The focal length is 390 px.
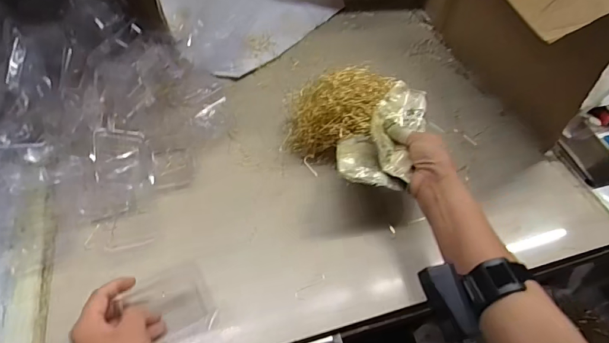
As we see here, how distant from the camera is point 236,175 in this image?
0.570 metres

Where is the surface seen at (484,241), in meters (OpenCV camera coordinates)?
(0.190, 0.074, 0.409)

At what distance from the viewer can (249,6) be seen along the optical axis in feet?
2.663

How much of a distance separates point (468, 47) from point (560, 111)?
0.809 feet

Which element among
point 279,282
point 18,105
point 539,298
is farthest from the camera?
point 18,105

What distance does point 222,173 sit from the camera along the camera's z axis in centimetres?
56.9

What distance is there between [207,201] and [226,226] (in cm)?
4.9

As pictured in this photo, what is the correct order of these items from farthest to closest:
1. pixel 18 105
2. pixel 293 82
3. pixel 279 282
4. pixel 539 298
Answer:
pixel 293 82 → pixel 18 105 → pixel 279 282 → pixel 539 298

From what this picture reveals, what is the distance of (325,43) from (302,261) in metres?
0.509

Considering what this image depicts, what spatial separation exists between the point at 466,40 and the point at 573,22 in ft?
1.027

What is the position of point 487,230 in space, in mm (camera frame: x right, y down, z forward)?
(196, 64, 417)

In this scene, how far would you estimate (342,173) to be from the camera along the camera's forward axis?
48.1cm

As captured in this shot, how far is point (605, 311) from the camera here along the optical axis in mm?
980

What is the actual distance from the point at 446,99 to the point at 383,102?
259mm

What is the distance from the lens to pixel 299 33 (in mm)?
848

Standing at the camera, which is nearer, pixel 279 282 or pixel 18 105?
pixel 279 282

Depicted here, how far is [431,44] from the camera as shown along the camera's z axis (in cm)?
86.2

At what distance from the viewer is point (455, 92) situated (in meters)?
0.751

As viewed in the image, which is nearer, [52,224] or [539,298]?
[539,298]

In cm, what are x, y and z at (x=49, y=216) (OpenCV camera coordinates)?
(-33.1, 5.9, 51.8)

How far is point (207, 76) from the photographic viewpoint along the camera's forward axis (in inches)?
27.26

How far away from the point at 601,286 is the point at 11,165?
126.0cm

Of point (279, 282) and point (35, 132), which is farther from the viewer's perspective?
point (35, 132)
